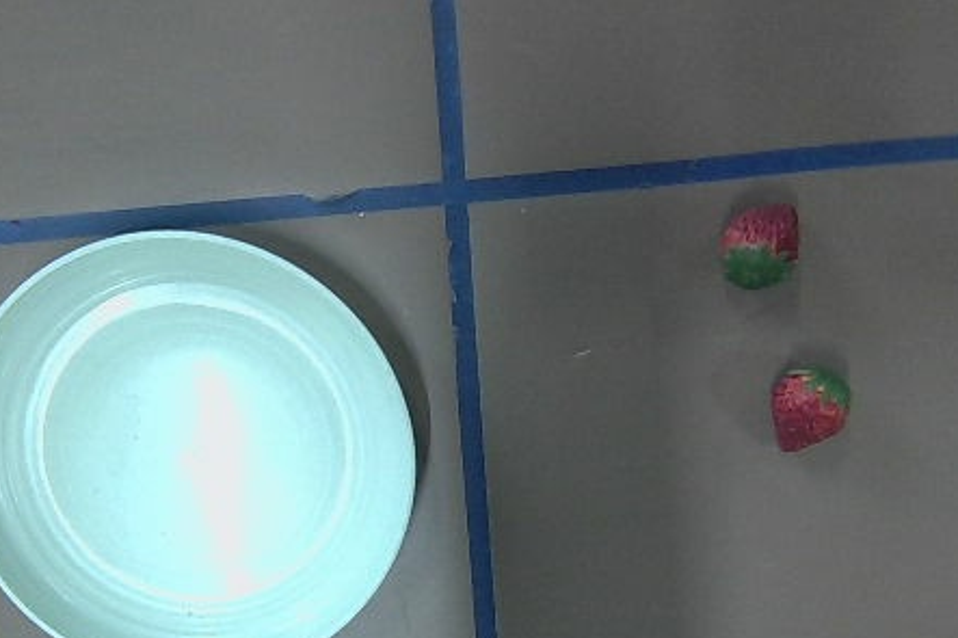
To be horizontally centred in the wrist-camera photo, does the plate at (x=187, y=435) need to move right or left?
(A) left
(B) right
(B)
Look at the strawberry at (x=762, y=234): is the plate at (x=187, y=435) to its left or its right in the photo?
(A) left
(B) right
(A)
vertically in the picture, does the plate at (x=187, y=435) go down or up to reach the strawberry at (x=762, y=234)?
(A) down
(B) up
(B)
Is the strawberry at (x=762, y=234) under 2in across?
(A) Yes
(B) No
(A)
